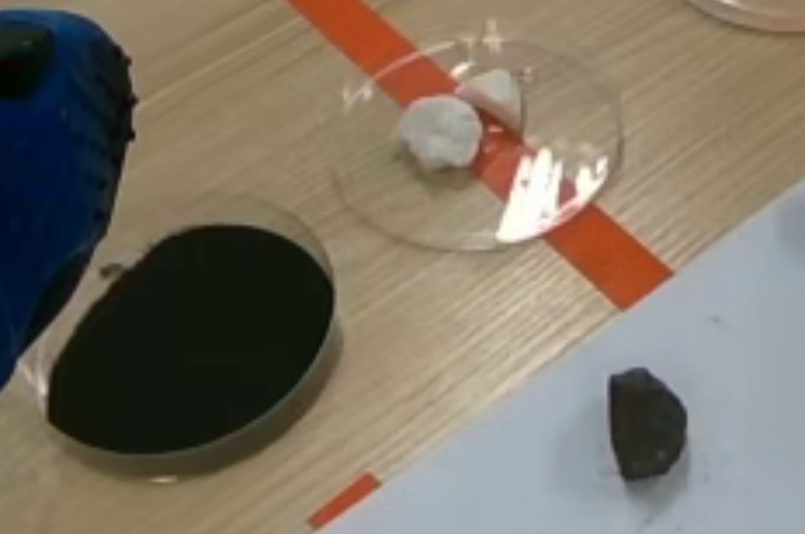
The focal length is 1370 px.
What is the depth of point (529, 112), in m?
0.439
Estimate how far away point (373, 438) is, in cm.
35.9
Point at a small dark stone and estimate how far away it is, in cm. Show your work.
Location: (643, 407)
Endpoints: (647, 372), (647, 480)
Apparent size = 480 - 372 = 108 px
Actual size ≈ 2.6 cm
Distance from the camera = focal length × actual size / apparent size = 1370 × 2.6 / 108 = 33.0 cm
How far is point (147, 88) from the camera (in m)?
0.459
